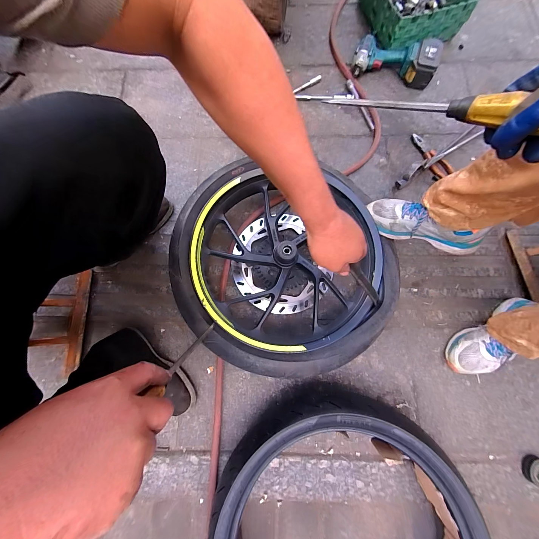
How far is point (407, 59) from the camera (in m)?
0.723
